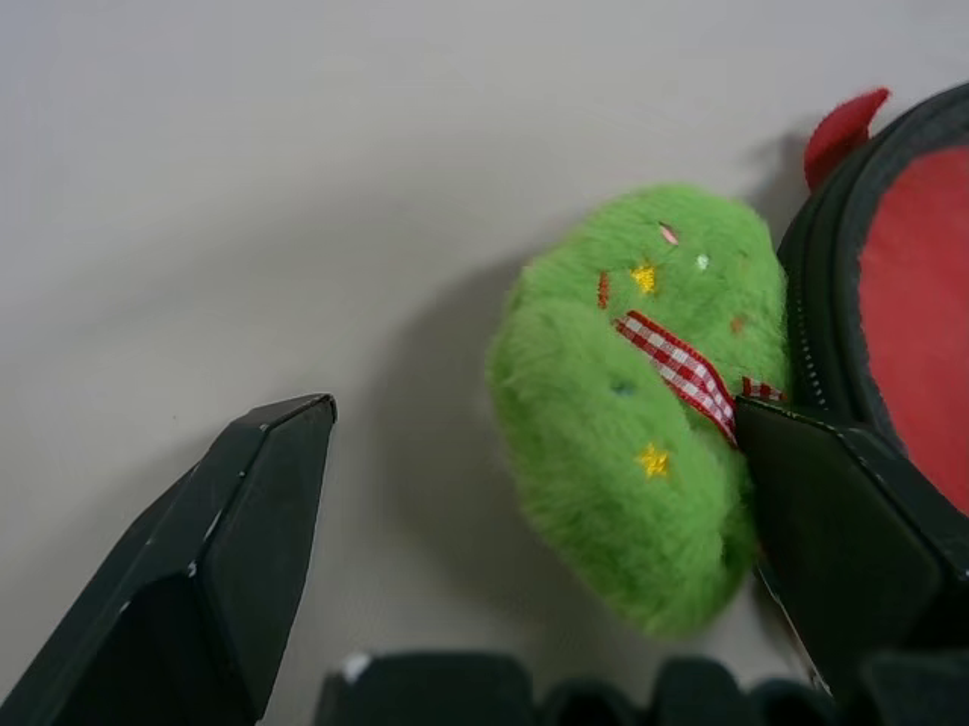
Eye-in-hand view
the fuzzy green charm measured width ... 4.1 centimeters
